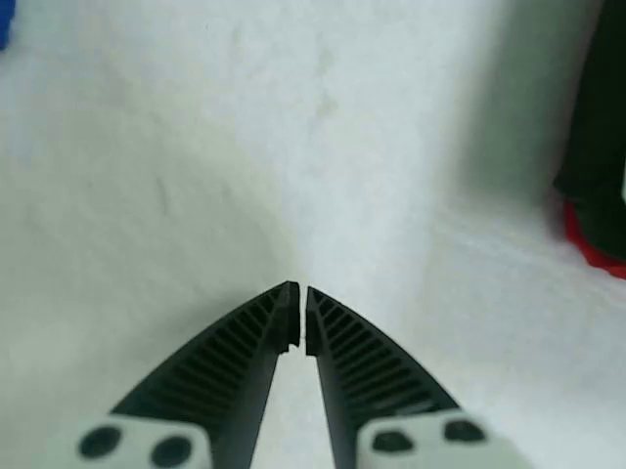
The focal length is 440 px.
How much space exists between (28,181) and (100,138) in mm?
23

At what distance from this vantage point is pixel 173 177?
0.13 m

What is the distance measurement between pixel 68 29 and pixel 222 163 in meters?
0.06

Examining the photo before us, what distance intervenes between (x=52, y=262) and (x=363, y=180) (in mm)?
96

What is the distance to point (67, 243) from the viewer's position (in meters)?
0.13

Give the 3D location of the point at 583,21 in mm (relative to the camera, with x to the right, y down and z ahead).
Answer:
(88, -73, 150)

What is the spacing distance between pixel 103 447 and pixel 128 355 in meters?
0.07

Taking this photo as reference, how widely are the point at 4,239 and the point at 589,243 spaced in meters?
0.17

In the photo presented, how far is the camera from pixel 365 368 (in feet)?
0.31

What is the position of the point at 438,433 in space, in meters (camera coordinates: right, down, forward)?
(0.019, 0.033, 0.074)

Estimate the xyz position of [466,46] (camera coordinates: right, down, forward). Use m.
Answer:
(0.047, -0.061, 0.144)

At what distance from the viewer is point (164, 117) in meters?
0.13

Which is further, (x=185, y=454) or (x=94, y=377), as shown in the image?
(x=94, y=377)

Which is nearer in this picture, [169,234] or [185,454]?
[185,454]

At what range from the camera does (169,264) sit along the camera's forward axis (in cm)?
13.3

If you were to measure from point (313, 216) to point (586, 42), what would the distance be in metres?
0.11

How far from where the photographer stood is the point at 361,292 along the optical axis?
14.1 cm

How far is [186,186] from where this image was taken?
133 millimetres

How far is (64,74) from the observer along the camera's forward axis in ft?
0.42

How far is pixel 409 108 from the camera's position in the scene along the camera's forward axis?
14.2cm
